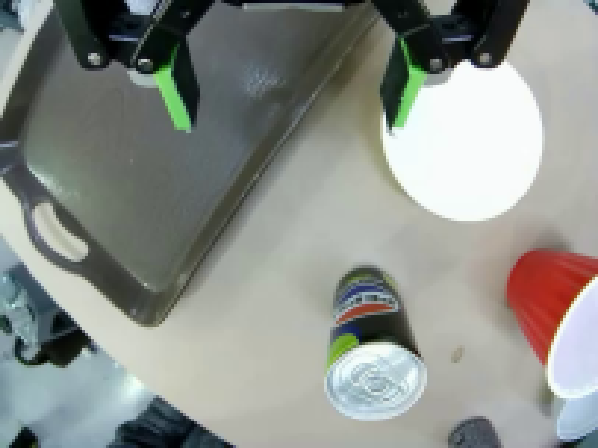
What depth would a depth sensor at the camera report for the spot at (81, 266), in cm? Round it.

Somewhere near 26 cm.

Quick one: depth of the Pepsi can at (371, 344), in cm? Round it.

Maybe 15 cm.

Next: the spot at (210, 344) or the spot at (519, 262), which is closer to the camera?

The spot at (519, 262) is in front.

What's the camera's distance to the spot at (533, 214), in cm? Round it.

23 cm, roughly.

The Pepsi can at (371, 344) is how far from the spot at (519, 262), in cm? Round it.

Roughly 18 cm.

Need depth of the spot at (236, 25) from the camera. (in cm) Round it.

It's about 23 cm away.

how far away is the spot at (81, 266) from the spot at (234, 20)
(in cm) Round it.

I'd say 25 cm.

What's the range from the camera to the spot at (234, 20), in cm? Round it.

Depth: 23 cm.

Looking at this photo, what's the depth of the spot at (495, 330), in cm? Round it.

Its depth is about 25 cm.

